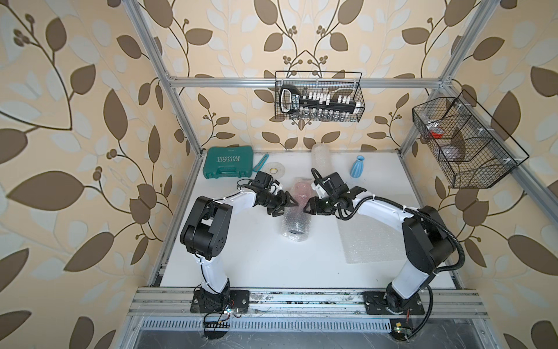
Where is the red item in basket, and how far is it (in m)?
(437, 136), 0.829 m
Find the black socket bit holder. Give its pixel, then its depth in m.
(291, 99), 0.858 m
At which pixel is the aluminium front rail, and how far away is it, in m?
(143, 301), 0.771 m
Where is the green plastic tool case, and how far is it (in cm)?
(237, 160), 111.9 cm
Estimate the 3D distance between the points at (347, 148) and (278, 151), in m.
0.401
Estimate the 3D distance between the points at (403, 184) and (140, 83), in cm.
125.1
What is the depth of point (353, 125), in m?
1.127
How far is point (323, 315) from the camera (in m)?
0.735
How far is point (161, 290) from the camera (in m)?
0.791
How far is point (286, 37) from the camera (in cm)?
81.2
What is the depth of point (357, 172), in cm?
106.1
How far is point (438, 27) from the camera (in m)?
0.783
